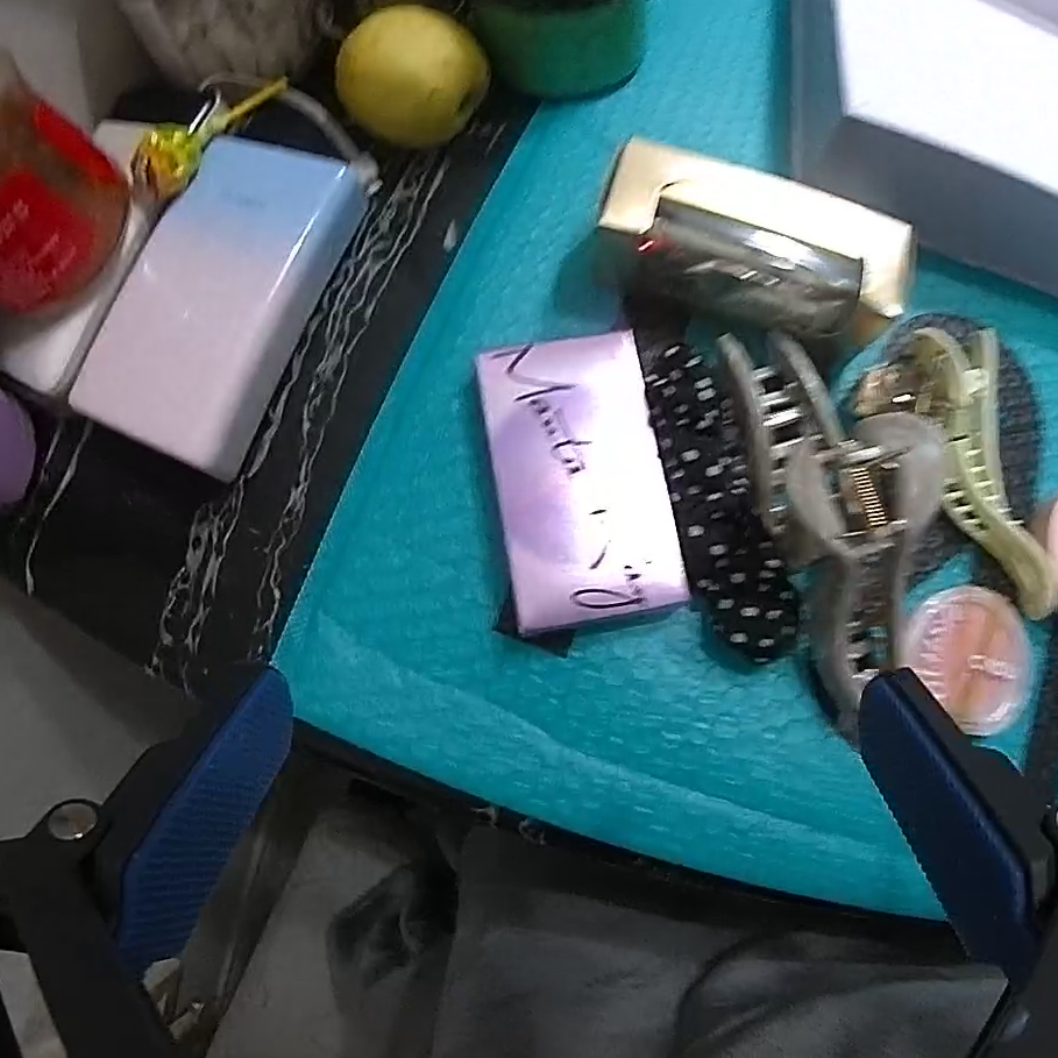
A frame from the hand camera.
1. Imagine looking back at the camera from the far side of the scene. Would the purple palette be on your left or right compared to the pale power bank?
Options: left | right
left
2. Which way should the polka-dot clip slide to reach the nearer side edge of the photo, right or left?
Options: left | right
right
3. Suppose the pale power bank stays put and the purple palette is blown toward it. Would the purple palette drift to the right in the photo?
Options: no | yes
no
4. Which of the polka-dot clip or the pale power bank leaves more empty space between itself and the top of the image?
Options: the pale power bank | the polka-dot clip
the polka-dot clip
